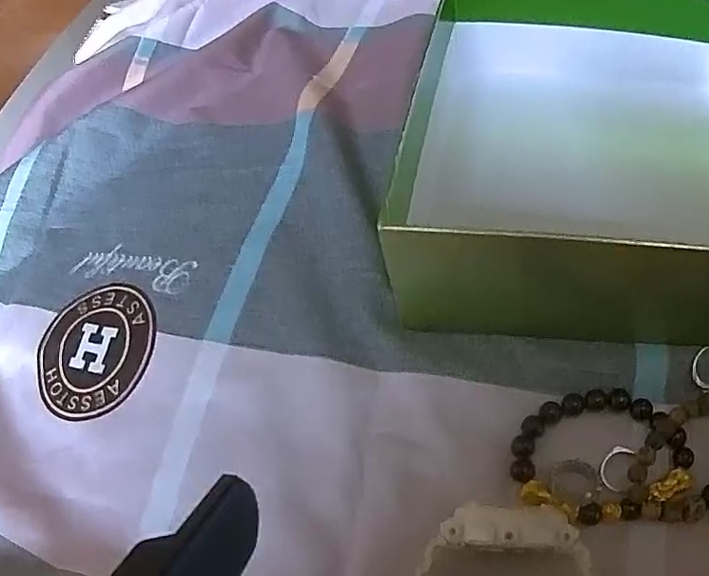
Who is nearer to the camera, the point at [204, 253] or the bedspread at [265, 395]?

bedspread at [265, 395]

